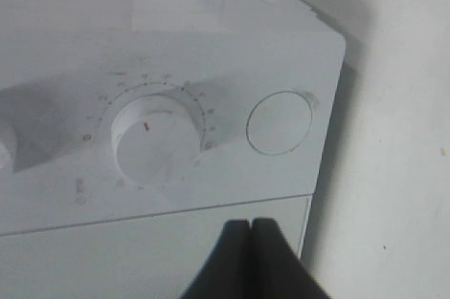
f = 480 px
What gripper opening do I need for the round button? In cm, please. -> 3.5 centimeters.
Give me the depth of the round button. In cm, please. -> 23.4 centimeters.
